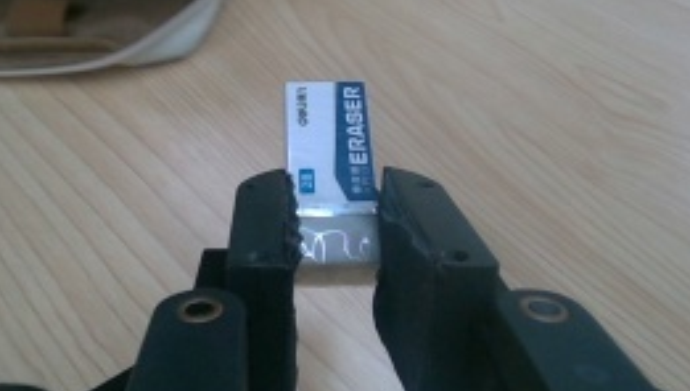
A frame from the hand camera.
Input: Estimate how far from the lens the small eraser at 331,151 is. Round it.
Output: It's about 10 centimetres away.
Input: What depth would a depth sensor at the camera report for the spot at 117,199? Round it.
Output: I'd say 20 centimetres.
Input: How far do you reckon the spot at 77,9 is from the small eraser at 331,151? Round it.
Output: The distance is about 19 centimetres.
